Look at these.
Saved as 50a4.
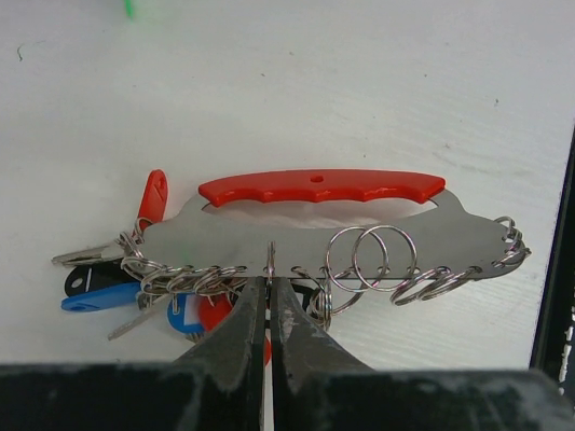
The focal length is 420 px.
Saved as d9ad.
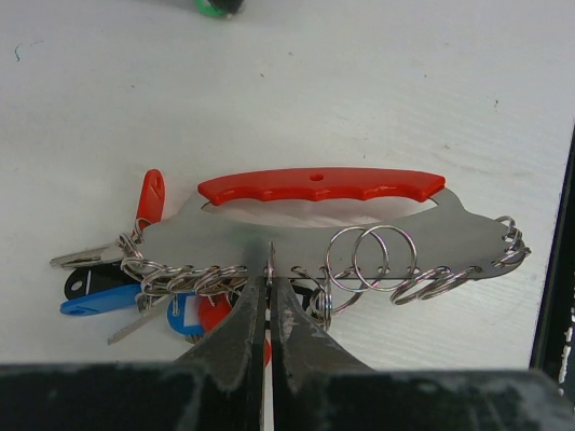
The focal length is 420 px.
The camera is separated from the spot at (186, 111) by nine inches.
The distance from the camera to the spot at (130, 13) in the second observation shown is nine inches.
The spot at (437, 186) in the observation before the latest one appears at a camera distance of eight inches.
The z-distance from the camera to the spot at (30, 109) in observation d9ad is nine inches.
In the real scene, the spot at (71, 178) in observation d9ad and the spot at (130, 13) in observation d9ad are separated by four inches, point to point.
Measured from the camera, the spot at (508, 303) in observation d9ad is eight inches away.
